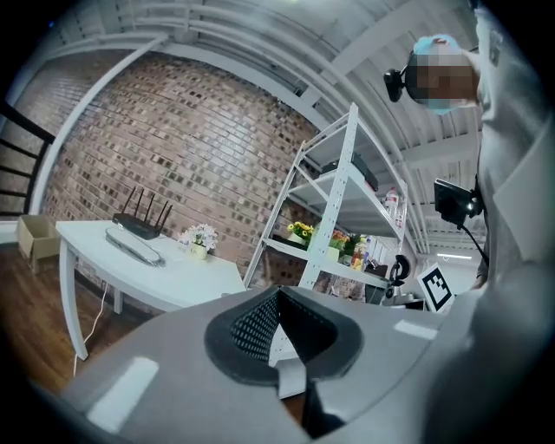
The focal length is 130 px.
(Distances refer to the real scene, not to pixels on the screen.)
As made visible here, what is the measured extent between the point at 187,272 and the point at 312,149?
1.23m

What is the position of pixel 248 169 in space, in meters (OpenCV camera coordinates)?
(-0.231, -0.398, 0.985)

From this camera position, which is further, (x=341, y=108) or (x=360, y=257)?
(x=341, y=108)

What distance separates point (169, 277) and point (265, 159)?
1033 mm

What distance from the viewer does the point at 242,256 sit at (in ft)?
3.14

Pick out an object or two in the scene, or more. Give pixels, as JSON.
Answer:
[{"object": "bag", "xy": [133, 245]}]

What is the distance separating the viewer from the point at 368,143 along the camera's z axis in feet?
2.40

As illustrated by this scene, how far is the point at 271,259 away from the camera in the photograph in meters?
1.06

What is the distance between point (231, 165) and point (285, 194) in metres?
0.48

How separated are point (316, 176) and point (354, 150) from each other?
1.532ft

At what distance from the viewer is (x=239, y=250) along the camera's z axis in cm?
95.0

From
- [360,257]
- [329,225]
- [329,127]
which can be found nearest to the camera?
[329,225]

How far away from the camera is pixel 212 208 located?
0.87 meters

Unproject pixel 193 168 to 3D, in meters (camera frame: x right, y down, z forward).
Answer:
(-0.604, -0.368, 0.813)

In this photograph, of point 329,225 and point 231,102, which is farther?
point 231,102

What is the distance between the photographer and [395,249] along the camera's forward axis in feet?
7.54

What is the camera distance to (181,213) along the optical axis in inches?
30.79

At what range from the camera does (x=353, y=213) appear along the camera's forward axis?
92.0 centimetres
